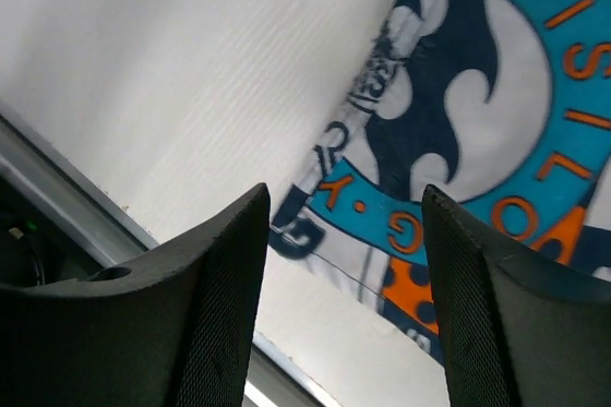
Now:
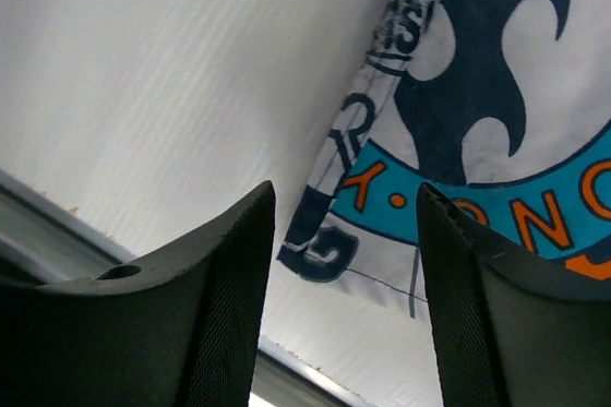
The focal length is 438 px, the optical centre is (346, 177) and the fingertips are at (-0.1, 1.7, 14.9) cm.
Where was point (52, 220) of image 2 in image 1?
[108, 215]
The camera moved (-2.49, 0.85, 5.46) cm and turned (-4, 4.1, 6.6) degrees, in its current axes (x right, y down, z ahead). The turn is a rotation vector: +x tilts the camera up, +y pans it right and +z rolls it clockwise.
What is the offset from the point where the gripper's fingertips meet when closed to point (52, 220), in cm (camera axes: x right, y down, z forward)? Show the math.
Match in image 1: (108, 215)
Lens distortion: small
With the camera's turn undone = (108, 215) rotated by (4, -4.1, -6.6) degrees = (72, 215)
Parallax in x = 72 − 52 = 20 px
Pixels from centre = 72 − 346 = -274 px
Depth = (focal length × move right − pixels from centre × move ahead) / parallax = (438 × (-2.49) − (-274) × 5.46) / 20 = (-1090.62 − (-1496.04)) / 20 = 405.42 / 20 = 20.3 cm
Right of the camera = (x − centre x) × depth / focal length = (52 − 346) × 20.3 / 438 = -13.6 cm
Down from the camera = (y − centre y) × depth / focal length = (220 − 177) × 20.3 / 438 = 2.0 cm
From the fingertips = (right, down, depth) − fingertips = (-13.6, 2.0, 20.3) − (-0.1, 1.7, 14.9) = (-13.5, 0.3, 5.4) cm
Between the fingers? no
